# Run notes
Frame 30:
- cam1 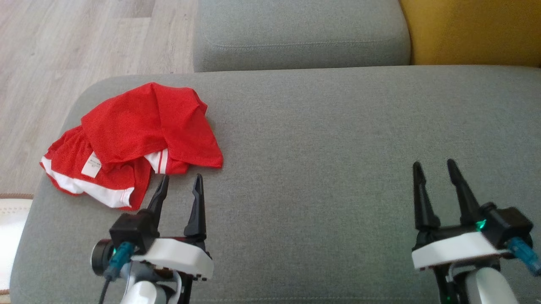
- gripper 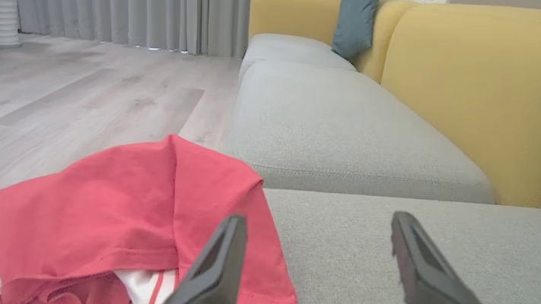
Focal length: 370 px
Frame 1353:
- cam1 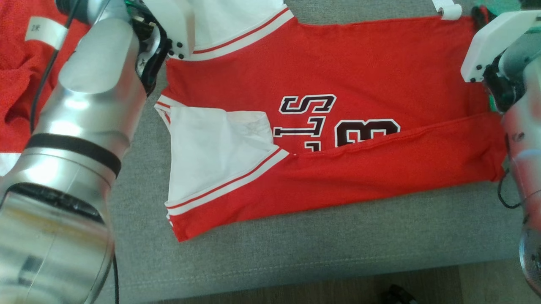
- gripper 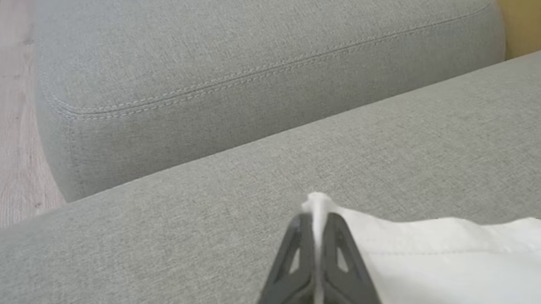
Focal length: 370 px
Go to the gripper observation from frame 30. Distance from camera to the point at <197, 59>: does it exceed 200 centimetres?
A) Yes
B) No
A
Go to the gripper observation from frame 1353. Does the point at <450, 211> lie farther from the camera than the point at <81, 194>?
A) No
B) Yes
A
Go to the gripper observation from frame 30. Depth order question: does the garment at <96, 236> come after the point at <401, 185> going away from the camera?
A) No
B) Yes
A
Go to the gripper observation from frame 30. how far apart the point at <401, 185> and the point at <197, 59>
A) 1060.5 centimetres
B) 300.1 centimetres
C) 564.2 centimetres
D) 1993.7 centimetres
B
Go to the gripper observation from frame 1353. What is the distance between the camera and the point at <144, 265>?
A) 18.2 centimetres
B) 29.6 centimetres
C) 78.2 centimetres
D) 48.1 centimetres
A
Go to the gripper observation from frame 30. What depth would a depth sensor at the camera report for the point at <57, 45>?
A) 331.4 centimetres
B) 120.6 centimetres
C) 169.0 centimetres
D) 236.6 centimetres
A
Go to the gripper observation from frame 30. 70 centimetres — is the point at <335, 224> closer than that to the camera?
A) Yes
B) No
A
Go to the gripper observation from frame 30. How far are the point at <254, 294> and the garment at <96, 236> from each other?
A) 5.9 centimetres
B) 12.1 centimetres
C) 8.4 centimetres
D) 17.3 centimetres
B
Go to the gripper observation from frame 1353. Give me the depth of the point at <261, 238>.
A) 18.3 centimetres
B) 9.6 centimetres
A
